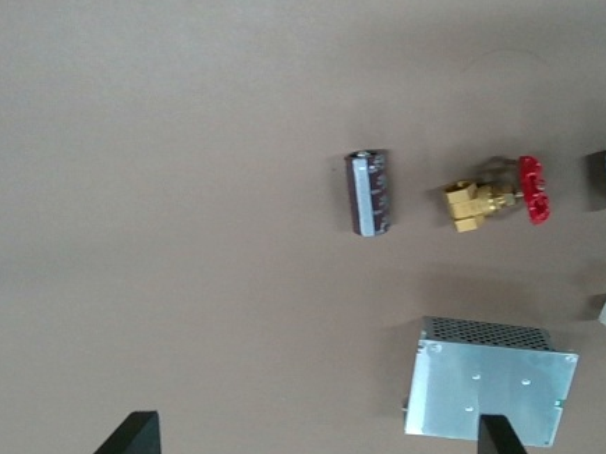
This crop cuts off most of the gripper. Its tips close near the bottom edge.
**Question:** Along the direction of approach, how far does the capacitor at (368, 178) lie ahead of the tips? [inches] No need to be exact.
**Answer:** 10 in or so.

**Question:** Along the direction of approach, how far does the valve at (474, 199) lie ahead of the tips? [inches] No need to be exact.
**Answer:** 10 in or so.

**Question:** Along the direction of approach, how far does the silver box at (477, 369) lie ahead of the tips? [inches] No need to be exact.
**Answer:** 11 in or so.

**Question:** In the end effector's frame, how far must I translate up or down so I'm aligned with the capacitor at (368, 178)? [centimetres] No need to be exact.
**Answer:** The TCP, moving up or down in the gripper's frame to center on the capacitor at (368, 178), needs to go 9 cm up.

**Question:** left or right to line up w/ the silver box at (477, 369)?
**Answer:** Right, no doubt.

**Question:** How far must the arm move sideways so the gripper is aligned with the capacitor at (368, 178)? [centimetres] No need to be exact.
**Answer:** It's 2 cm to the right.

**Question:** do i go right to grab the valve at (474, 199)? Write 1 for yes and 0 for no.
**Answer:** 1

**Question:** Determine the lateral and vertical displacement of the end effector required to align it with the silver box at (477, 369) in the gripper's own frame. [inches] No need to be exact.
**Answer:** The gripper should go 4 in to the right and 3 in down.

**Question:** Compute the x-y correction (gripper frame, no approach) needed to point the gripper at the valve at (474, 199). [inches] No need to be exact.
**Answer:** The sideways and vertical offset from the gripper's axis to the valve at (474, 199) is 4 in to the right and 3 in up.

